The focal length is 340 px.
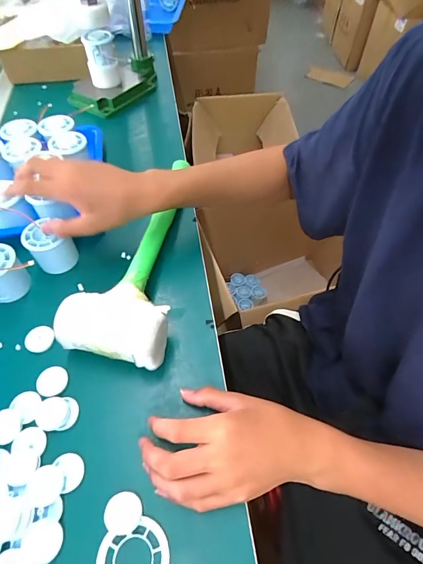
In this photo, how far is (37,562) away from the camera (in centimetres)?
27.0

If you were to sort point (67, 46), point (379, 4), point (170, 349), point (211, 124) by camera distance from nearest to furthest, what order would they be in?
point (170, 349) < point (67, 46) < point (211, 124) < point (379, 4)

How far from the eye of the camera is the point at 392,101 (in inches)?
10.32

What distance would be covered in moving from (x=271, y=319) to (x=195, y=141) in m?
1.015

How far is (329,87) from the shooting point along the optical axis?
204.6cm

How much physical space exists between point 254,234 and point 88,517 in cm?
102.3

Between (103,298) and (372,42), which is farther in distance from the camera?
(372,42)

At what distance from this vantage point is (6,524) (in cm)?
27.8

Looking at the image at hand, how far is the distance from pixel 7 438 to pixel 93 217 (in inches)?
9.56

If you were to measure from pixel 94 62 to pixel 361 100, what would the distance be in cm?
53.8

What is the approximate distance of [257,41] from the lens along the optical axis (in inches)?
64.25

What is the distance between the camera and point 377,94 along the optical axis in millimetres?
283

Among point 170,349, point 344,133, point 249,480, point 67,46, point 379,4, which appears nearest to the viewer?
point 249,480

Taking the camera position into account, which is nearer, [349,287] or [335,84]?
[349,287]

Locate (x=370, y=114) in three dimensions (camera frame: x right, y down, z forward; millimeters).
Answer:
(139, -146, 294)

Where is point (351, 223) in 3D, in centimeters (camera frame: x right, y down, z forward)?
(14.9, -6.3, 35.9)

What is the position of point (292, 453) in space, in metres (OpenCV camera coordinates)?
(0.071, 0.150, 0.294)

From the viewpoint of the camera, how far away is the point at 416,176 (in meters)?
0.264

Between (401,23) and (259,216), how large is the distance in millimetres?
1294

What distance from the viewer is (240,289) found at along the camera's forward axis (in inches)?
47.86

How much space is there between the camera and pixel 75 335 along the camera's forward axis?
35.0 cm

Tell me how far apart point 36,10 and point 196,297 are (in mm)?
714
